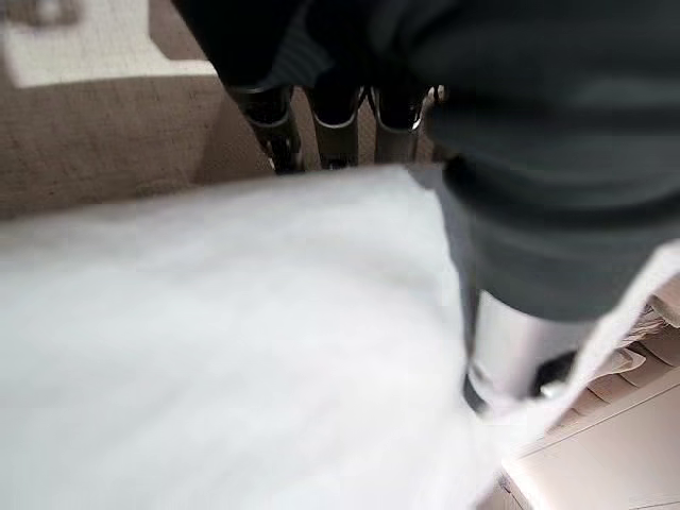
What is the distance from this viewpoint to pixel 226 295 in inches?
2.78

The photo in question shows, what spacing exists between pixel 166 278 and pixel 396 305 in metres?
0.051

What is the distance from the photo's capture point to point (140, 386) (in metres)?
0.063

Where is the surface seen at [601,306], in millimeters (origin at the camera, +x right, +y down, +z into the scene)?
(56, 7, 73)

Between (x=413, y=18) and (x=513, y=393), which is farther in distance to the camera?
(x=513, y=393)

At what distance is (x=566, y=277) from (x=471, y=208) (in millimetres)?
24

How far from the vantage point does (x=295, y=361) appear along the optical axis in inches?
2.89

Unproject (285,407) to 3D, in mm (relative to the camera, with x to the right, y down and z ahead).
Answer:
(-14, 29, 73)

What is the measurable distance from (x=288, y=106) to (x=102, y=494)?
103 mm

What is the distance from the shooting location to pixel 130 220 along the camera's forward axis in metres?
0.073

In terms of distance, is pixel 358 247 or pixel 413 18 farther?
pixel 358 247

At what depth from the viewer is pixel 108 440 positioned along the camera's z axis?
0.060 meters

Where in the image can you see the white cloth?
(213, 340)

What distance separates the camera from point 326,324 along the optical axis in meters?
0.076

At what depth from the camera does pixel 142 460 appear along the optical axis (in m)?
0.063

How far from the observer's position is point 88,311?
64 millimetres

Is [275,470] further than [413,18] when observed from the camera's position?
Yes

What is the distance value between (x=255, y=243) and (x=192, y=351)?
0.026m
